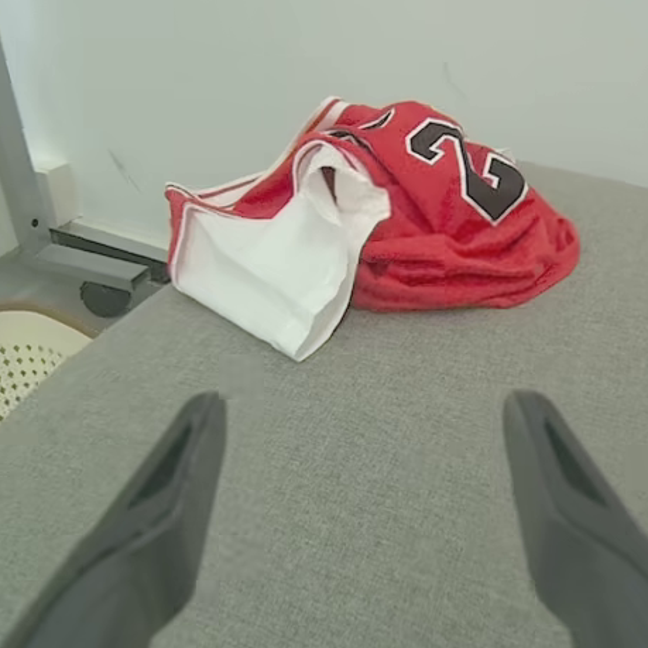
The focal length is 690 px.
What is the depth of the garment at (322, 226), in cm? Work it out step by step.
True span ≈ 21.3 cm
Edge pixels: (169, 266), (522, 176)
Span in pixels = √((522 − 169)² + (266 − 176)²) = 364 px
Depth = focal length × true span / span in pixels = 690 × 21.3 / 364 = 40.4 cm
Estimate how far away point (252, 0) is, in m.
0.751
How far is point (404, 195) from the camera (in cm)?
40.0
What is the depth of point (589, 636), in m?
0.077
